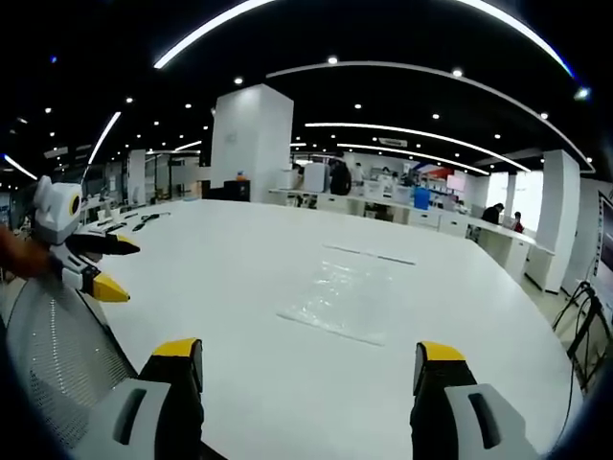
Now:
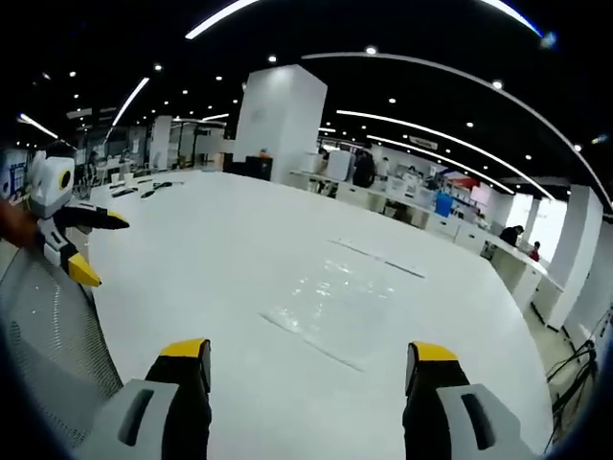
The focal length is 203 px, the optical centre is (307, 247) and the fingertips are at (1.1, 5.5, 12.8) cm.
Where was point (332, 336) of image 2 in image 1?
[346, 322]
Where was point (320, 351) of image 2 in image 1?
[339, 335]
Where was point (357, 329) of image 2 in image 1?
[366, 313]
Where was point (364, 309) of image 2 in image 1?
[368, 297]
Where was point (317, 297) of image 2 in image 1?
[322, 293]
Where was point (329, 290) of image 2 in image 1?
[332, 286]
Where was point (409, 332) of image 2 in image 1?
[414, 310]
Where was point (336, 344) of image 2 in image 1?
[352, 328]
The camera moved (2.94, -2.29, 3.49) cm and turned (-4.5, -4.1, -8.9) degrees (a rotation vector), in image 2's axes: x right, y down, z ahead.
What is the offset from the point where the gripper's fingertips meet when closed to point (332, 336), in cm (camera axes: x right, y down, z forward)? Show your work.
Match in image 1: (346, 322)
Lens distortion: small
Corrected for the turn = (346, 322) rotated by (4.5, 4.1, 8.9) degrees = (349, 311)
Parallax in y = 311 − 336 = -25 px
Pixels from centre = 311 − 247 = 64 px
Depth = (focal length × move down − pixels from centre × move ahead) ÷ parallax = (203 × (-2.29) − 64 × 3.49) ÷ (-25) = (-464.87 − 223.36) ÷ (-25) = -688.23 ÷ (-25) = 27.5 cm
Right of the camera ≈ 3.8 cm
Down from the camera ≈ 13.1 cm
From the fingertips = (right, down, depth) − fingertips = (3.8, 13.1, 27.5) − (1.1, 5.5, 12.8) = (2.7, 7.6, 14.7) cm
Between the fingers? no
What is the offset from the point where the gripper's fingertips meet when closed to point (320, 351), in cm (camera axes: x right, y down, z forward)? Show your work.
Match in image 1: (339, 335)
Lens distortion: small
Corrected for the turn = (339, 335) rotated by (4.5, 4.1, 8.9) degrees = (340, 322)
Parallax in y = 322 − 351 = -29 px
Pixels from centre = 322 − 247 = 75 px
Depth = (focal length × move down − pixels from centre × move ahead) ÷ parallax = (203 × (-2.29) − 75 × 3.49) ÷ (-29) = (-464.87 − 261.75) ÷ (-29) = -726.62 ÷ (-29) = 25.1 cm
Right of the camera ≈ 1.8 cm
Down from the camera ≈ 14.2 cm
From the fingertips = (right, down, depth) − fingertips = (1.8, 14.2, 25.1) − (1.1, 5.5, 12.8) = (0.7, 8.7, 12.3) cm
Between the fingers? no
